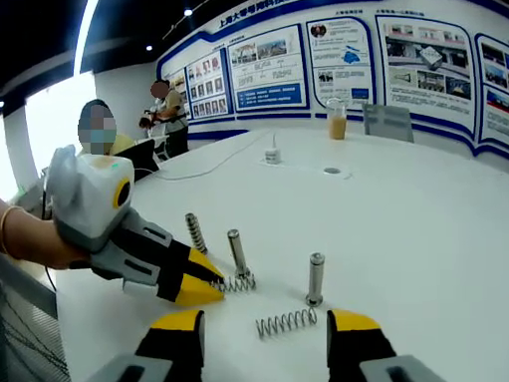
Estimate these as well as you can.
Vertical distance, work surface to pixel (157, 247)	6 cm
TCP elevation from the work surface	5 cm
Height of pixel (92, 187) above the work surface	14 cm
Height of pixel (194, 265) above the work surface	3 cm
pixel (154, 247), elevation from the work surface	6 cm
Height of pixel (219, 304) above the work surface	0 cm
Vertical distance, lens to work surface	17 cm
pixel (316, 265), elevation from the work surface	5 cm
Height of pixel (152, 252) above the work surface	5 cm
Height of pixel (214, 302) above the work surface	0 cm
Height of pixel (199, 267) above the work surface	3 cm
